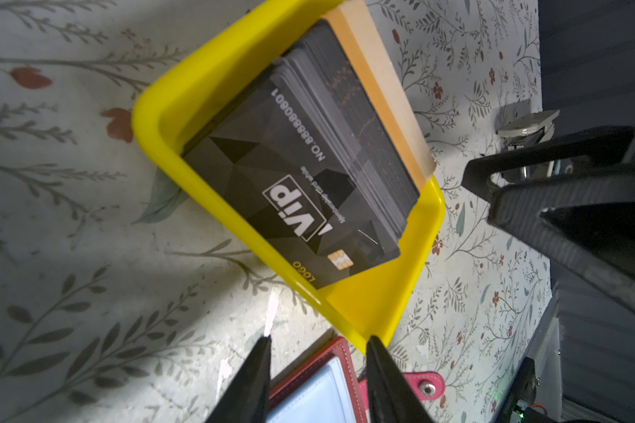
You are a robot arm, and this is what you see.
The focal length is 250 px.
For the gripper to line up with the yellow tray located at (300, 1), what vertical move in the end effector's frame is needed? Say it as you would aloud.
Up eleven centimetres.
